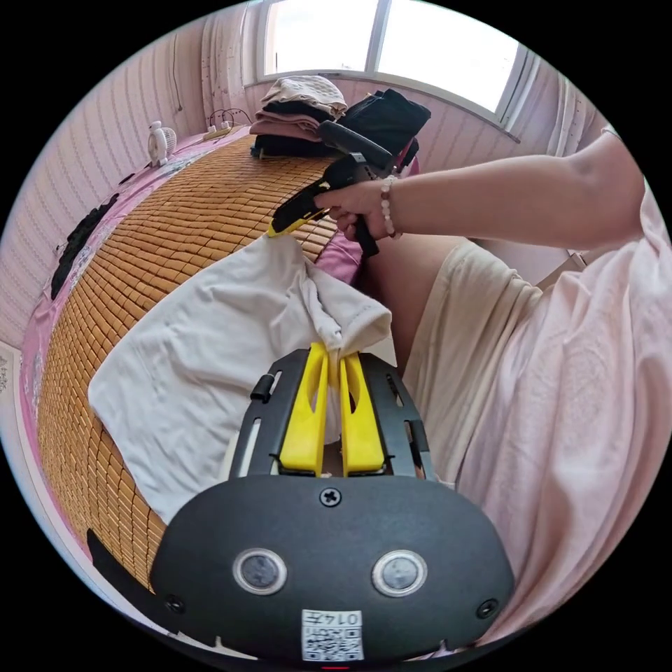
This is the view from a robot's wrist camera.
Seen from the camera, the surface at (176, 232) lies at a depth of 0.327m.
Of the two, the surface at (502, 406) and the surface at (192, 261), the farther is the surface at (192, 261).
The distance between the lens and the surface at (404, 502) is 0.043m.
